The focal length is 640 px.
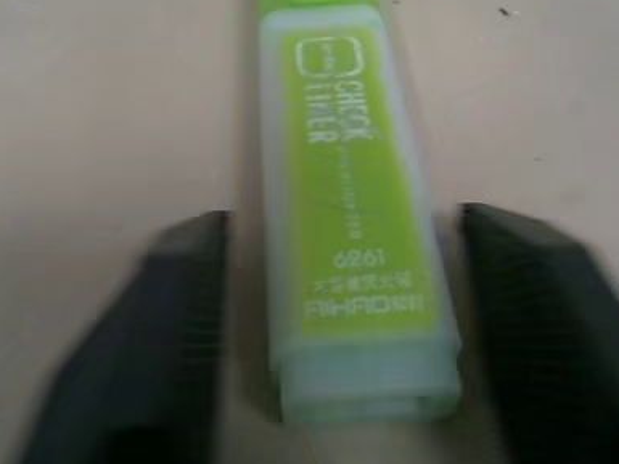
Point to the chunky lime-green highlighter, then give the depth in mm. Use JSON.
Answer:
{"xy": [349, 166], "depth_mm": 101}

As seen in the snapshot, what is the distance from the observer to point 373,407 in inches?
3.39

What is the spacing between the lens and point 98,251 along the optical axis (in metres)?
0.111

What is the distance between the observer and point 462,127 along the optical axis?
12.8cm

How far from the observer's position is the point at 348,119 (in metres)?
0.108

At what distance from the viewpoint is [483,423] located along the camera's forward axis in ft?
0.297

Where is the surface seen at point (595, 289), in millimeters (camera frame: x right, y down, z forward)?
(33, 7, 74)

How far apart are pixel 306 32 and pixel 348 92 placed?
0.063 feet

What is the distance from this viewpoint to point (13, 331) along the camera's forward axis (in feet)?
0.330

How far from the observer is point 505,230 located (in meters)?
0.091

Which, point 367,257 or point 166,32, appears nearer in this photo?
point 367,257

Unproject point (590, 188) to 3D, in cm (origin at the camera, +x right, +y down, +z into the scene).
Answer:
(5.2, -0.8, 11.8)

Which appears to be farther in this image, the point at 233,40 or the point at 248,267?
the point at 233,40

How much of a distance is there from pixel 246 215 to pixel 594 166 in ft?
0.218

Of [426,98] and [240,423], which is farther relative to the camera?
[426,98]

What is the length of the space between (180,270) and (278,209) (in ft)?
0.079

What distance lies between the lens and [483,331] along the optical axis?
0.098 m

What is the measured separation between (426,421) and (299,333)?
0.023 metres
